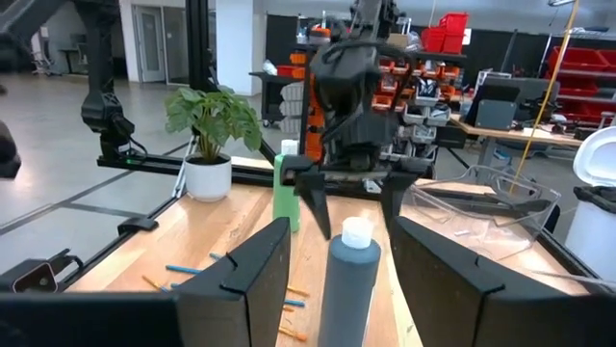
Relative to the end effector, the white cap near (290, 145) falls on the left.
The green bottle near (285, 199) lies to the gripper's left.
Looking down the gripper's axis, the fingertips are behind the white cap near (290, 145) by 16.3 inches.
Looking down the gripper's axis, the fingertips are behind the green bottle near (285, 199) by 15.6 inches.
